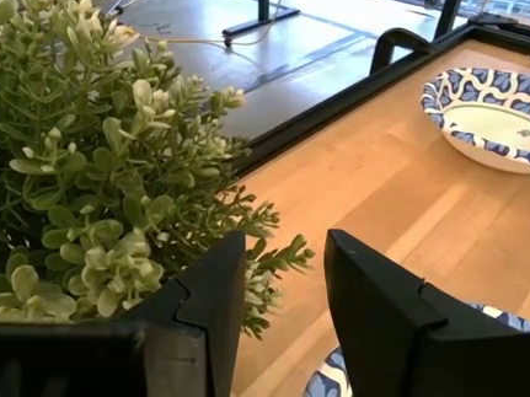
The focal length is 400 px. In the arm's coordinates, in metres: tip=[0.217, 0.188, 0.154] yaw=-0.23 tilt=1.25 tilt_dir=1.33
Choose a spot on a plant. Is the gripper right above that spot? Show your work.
Plant: at (48, 192)
Going straight down, the gripper lands: below the picture
Gap right in the picture ≈ -0.071 m
Gap up in the picture ≈ 0.016 m
Picture right, in the arm's axes = (cos(yaw), sin(yaw)) = (cos(-0.23), sin(-0.23)) = (0.974, -0.228)
Picture up, in the arm's axes = (-sin(yaw), cos(yaw)) = (0.228, 0.974)
Move = gap right · picture right + gap up · picture up = -0.071 · (0.974, -0.228) + 0.016 · (0.228, 0.974) = (-0.066, 0.032) m
Target = tip + move = (0.217, 0.188) + (-0.066, 0.032) = (0.151, 0.220) m
Length of the move = √((-0.066)² + 0.032²) = 0.073 m
Lined up (within 0.02 m)? 0.073 ≥ 0.02, so no
